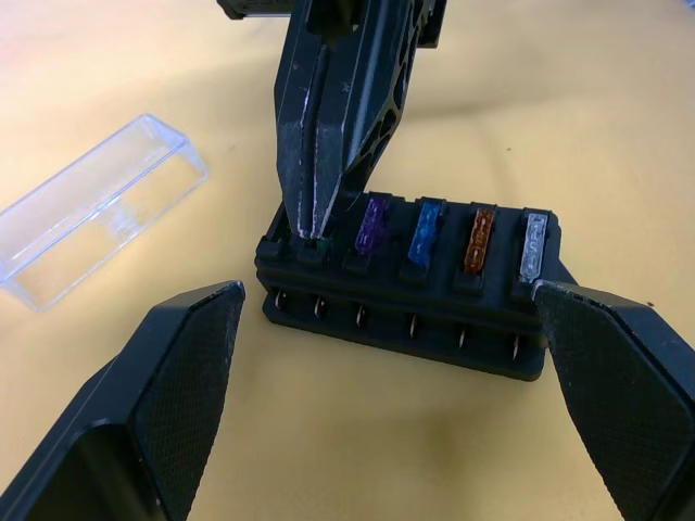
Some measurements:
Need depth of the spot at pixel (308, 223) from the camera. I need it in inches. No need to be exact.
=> 5
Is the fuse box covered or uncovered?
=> The fuse box is uncovered, with its fuses exposed.
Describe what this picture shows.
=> A black robot gripper reaches down to one end of a black fuse box holding colourful blade fuses, with a clear cover lying nearby on a pale yellowish-tan surface and two dark gripper fingers in the foreground.
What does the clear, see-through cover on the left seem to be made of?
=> It seems to be made of transparent plastic.
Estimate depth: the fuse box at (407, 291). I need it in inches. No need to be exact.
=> 5
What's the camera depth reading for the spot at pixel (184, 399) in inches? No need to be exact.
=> 3
